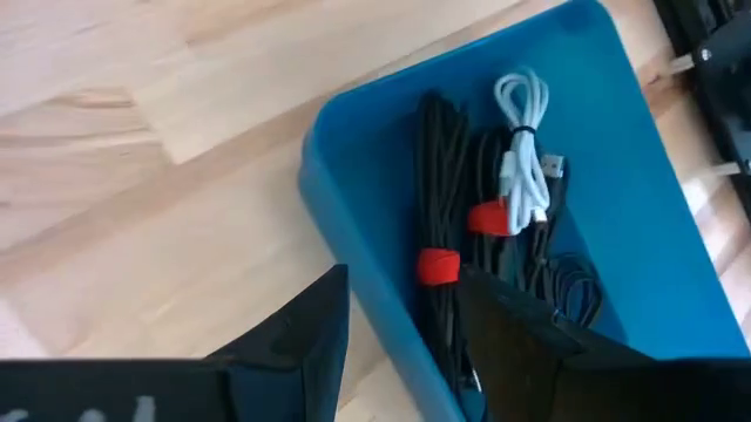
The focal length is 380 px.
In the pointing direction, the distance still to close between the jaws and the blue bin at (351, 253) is 2.3 inches.
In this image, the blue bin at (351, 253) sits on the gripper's left.
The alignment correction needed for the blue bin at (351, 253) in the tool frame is 0.8 inches to the left and 0.8 inches down.
